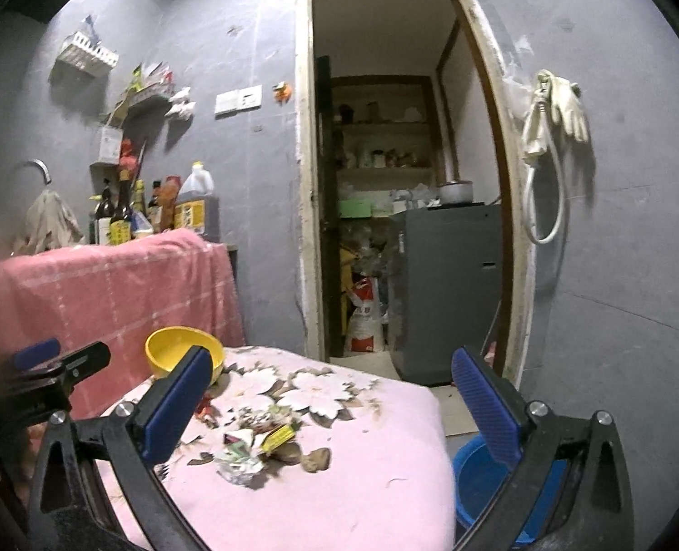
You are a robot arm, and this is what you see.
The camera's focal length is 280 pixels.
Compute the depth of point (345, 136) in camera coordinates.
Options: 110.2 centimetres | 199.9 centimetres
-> 199.9 centimetres
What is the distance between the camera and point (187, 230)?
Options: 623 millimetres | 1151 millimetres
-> 623 millimetres
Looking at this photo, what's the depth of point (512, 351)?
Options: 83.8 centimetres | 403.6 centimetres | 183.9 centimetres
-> 83.8 centimetres
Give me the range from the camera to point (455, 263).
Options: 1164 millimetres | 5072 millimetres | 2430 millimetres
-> 1164 millimetres
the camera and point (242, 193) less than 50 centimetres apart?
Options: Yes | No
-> No
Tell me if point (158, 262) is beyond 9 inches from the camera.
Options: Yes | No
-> Yes
